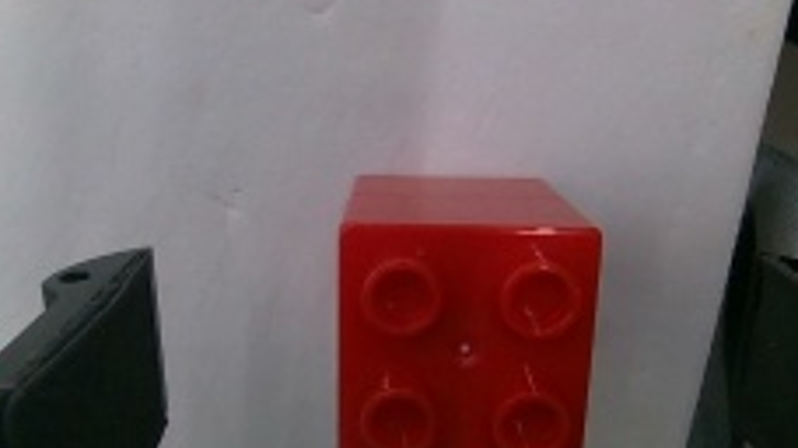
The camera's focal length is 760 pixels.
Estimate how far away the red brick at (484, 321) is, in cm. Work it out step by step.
Actual size ≈ 3.3 cm
Opposite edges: (337, 317), (593, 324)
Size in the image = √((593 - 337)² + (324 - 317)²) = 256 px
Distance from the camera = focal length · actual size / size in the image = 760 · 3.3 / 256 = 9.8 cm
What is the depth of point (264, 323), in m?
0.139
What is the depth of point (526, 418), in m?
0.101
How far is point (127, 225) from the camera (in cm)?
13.5
